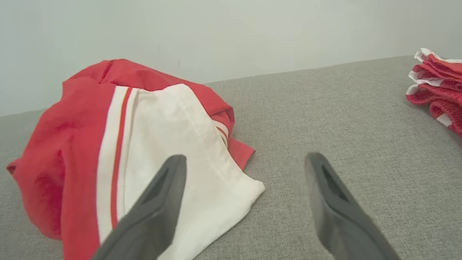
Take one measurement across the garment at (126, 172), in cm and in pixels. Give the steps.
True size ≈ 17.4 cm
Opposite edges: (43, 233), (223, 102)
Size in pixels = √((223 - 43)² + (233 - 102)²) = 223 px
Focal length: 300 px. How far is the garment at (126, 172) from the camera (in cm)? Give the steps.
Depth = focal length · true size / size in pixels = 300 · 17.4 / 223 = 23.4 cm
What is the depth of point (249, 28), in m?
0.600
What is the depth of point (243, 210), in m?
0.223
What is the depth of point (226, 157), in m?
0.252
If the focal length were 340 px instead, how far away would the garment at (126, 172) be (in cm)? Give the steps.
Depth = focal length · true size / size in pixels = 340 · 17.4 / 223 = 26.5 cm
